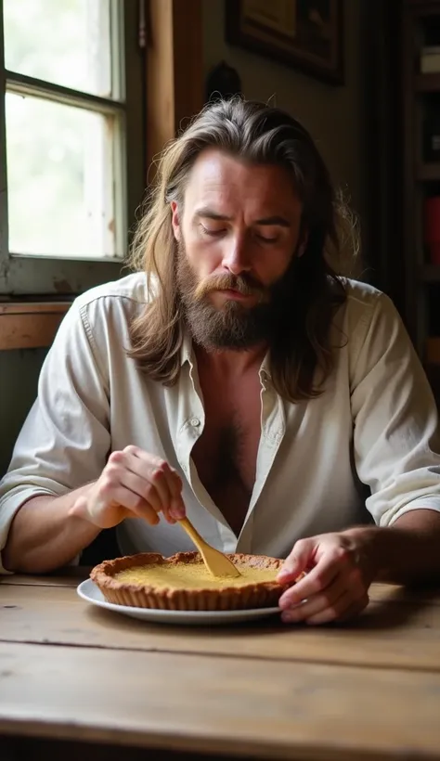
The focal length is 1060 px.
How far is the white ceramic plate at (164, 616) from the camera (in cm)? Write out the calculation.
Edge pixels: (76, 588), (271, 616)
True size ≈ 22.4 cm
Apparent size = √((271 - 76)² + (616 - 588)²) = 197 px
Distance from the camera = focal length × true size / apparent size = 1060 × 22.4 / 197 = 120.5 cm
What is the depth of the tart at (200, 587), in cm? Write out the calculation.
Edge pixels: (94, 583), (291, 583)
True size ≈ 23.3 cm
Apparent size = 291 - 94 = 197 px
Distance from the camera = focal length × true size / apparent size = 1060 × 23.3 / 197 = 125.4 cm
